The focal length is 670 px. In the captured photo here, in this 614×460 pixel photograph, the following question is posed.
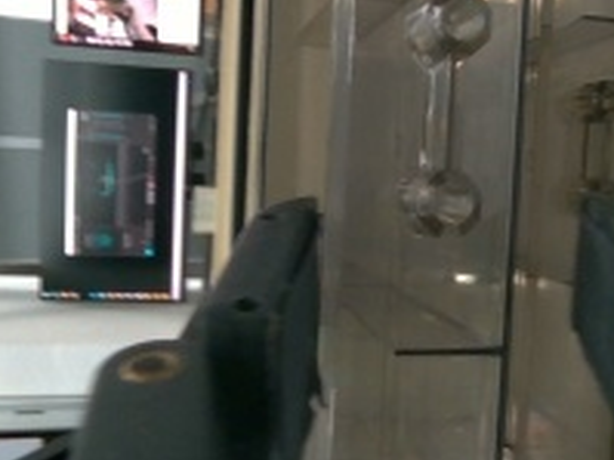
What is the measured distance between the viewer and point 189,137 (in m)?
1.74

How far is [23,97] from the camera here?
1.90 meters

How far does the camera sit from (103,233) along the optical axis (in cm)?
178.2

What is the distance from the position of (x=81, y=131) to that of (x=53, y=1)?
0.31 m

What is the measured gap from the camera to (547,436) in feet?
0.58

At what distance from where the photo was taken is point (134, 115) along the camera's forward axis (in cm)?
173.0

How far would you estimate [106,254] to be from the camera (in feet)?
5.88

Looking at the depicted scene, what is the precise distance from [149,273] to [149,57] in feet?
1.80

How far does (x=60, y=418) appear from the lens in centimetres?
138.7

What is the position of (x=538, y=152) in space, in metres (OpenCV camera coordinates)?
(0.060, -0.020, 0.169)

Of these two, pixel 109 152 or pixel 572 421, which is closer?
pixel 572 421

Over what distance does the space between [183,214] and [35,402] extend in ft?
1.93

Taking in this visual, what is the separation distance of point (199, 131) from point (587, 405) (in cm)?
162.3

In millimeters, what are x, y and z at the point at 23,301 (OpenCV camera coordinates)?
(-739, 186, 1856)

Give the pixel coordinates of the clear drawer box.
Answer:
(452, 199)

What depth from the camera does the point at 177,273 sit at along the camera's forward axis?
179.0 cm
